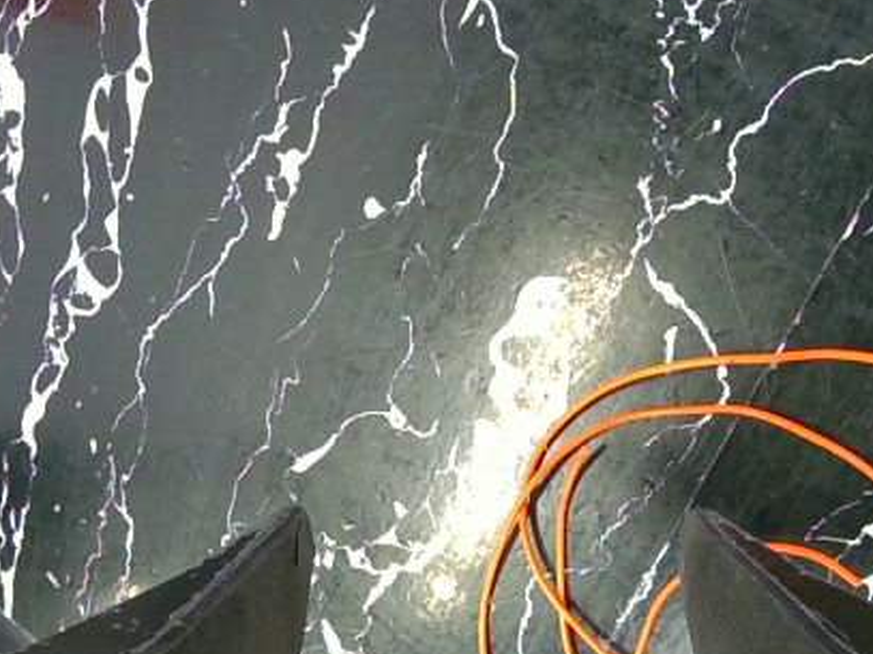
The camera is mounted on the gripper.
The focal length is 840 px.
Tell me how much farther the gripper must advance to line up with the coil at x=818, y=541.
20 mm in the pointing direction.
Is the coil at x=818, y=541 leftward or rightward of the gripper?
Pretty sure it's right.
